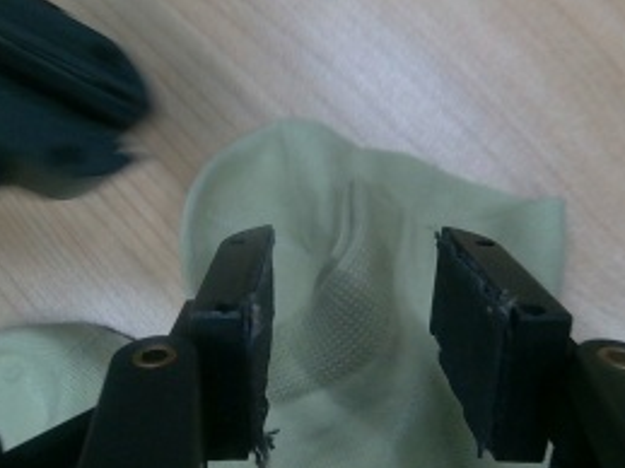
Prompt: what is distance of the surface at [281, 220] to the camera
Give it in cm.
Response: 13.7 cm

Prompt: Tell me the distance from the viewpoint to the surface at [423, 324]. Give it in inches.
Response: 4.8 in

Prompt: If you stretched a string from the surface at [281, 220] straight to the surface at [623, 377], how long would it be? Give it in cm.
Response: 8.9 cm

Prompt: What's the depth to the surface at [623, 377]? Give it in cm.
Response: 6.2 cm

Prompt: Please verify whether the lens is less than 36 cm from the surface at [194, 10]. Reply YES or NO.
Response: YES

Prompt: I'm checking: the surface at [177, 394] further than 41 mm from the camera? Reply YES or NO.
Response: YES

